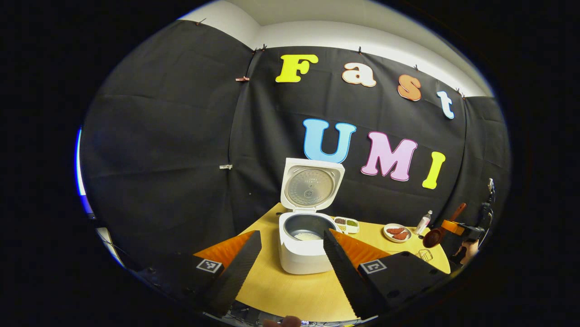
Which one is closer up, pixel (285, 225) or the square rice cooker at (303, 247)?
The square rice cooker at (303, 247) is closer.

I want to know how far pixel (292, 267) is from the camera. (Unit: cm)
It's 35.6 cm away.

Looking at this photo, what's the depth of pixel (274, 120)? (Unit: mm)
It's about 905 mm away.

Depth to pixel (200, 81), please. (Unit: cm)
The camera is 57.4 cm from pixel (200, 81).

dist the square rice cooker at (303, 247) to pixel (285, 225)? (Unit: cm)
It's about 17.5 cm.

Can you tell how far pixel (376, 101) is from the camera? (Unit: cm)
About 71.3 cm from the camera.

